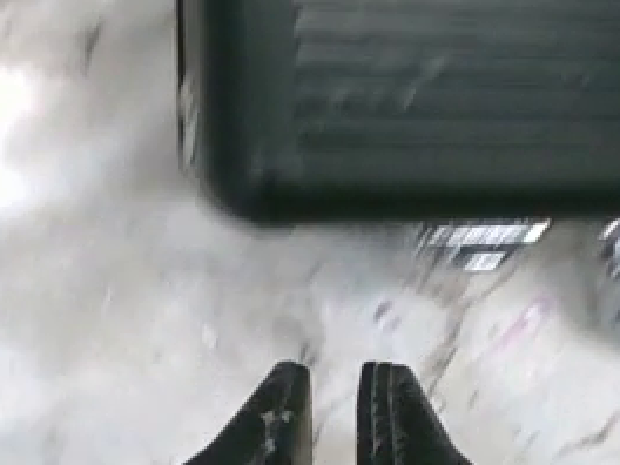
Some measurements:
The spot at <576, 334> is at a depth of 24.2 centimeters.
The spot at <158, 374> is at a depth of 22.4 centimeters.
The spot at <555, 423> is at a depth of 24.3 centimeters.
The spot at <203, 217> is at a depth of 22.3 centimeters.
